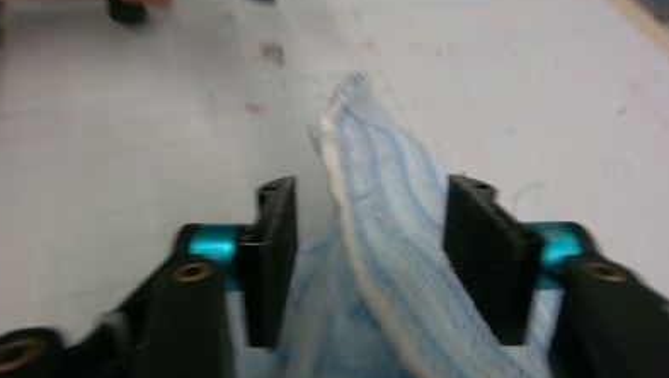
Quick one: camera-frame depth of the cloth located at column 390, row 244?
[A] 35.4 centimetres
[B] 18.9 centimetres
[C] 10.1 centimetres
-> B
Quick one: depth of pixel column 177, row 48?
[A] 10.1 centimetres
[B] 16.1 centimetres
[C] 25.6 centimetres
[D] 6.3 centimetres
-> C
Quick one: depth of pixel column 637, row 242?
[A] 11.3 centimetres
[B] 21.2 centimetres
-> B
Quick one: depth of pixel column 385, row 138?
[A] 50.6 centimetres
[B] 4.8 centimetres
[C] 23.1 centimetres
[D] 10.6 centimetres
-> C
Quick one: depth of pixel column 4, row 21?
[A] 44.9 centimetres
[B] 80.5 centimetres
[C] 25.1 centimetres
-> C
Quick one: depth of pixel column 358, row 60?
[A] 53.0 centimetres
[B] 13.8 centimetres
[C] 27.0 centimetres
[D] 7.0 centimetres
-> C
